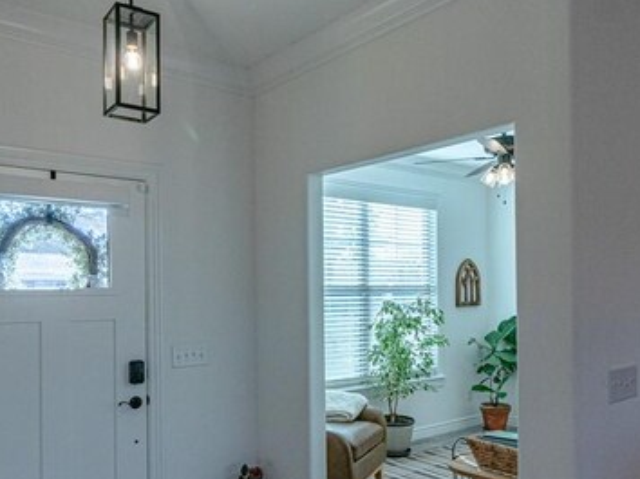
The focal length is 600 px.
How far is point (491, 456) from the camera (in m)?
3.04
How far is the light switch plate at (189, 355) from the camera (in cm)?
349.2
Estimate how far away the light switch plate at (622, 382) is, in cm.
230.7
